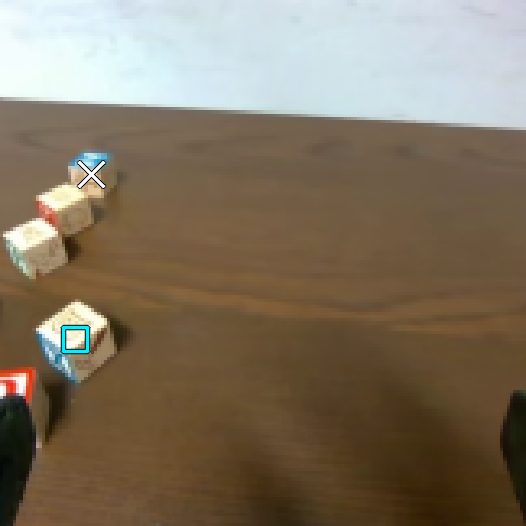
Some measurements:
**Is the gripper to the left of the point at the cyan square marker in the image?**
No.

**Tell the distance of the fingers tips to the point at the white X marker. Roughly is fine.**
Around 37cm.

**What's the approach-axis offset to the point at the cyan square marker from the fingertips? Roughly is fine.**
Around 15cm.

